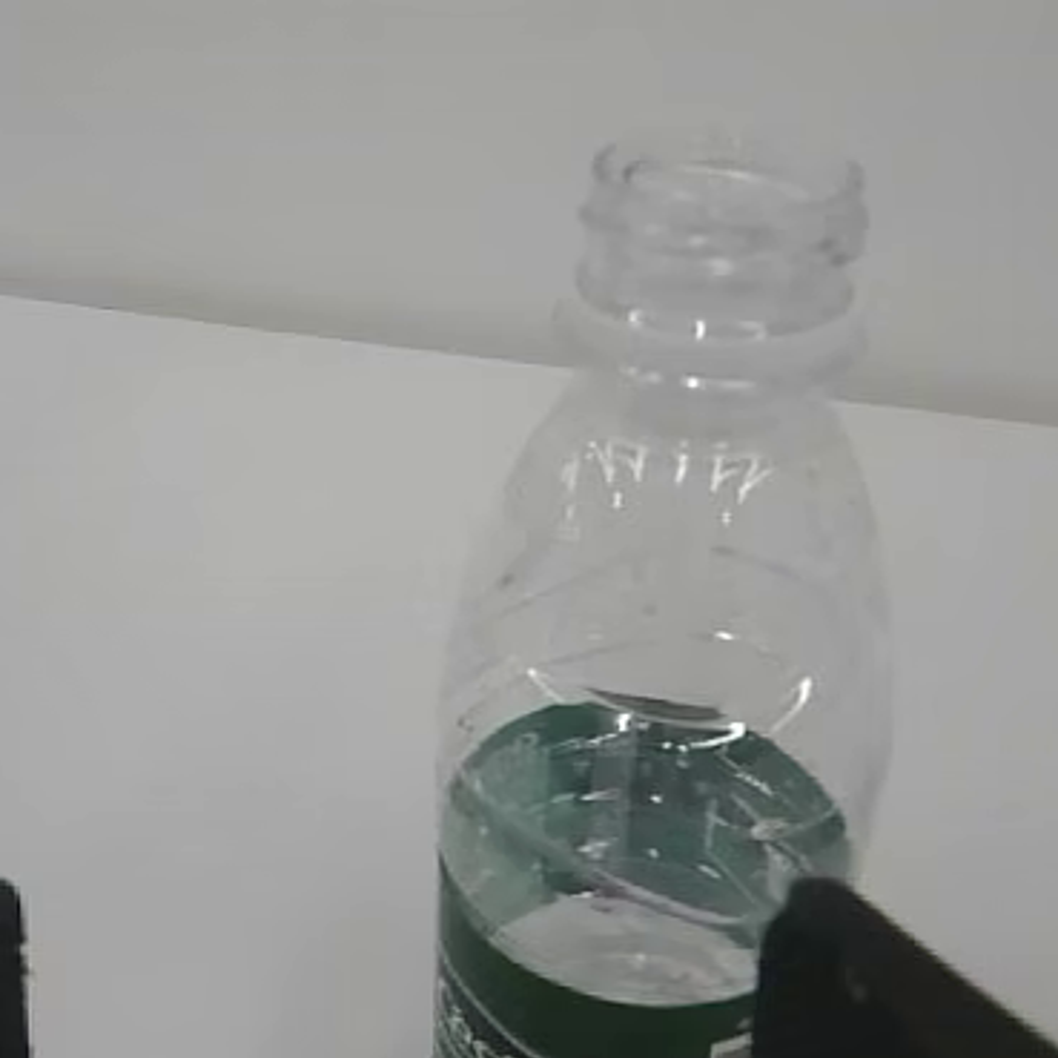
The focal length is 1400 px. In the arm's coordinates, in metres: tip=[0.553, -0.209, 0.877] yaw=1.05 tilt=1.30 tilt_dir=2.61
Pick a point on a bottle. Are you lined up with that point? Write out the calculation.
Bottle: pixel (672, 807)
Spot straight below the gripper: below the image
Gap right in the image ≈ 0.037 m
Gap up in the image ≈ 0.040 m
Image right, in the arm's axes = (cos(yaw), sin(yaw)) = (cos(1.05), sin(1.05)) = (0.498, 0.867)
Image up, in the arm's axes = (-sin(yaw), cos(yaw)) = (-0.867, 0.498)
Move = gap right × image right + gap up × image up = 0.037 × (0.498, 0.867) + 0.040 × (-0.867, 0.498) = (-0.016, 0.052) m
New position = tip + move = (0.553, -0.209) + (-0.016, 0.052) = (0.537, -0.157) m
Length of the move = √((-0.016)² + 0.052²) = 0.054 m
Lined up (within 0.02 m)? 0.054 ≥ 0.02, so no
